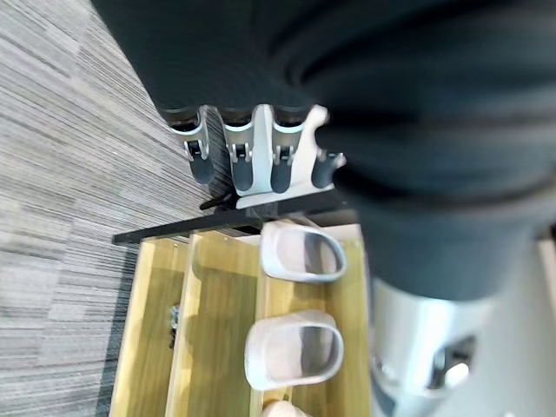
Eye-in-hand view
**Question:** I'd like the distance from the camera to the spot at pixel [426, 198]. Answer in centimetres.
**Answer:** 5.6

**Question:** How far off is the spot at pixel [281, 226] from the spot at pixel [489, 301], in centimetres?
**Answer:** 35.7

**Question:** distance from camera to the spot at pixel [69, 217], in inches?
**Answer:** 23.7

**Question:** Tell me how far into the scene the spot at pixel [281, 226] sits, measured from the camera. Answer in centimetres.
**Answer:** 42.0

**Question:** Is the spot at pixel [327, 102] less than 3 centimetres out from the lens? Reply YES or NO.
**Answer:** NO.

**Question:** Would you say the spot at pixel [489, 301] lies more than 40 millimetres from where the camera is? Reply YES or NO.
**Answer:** YES.

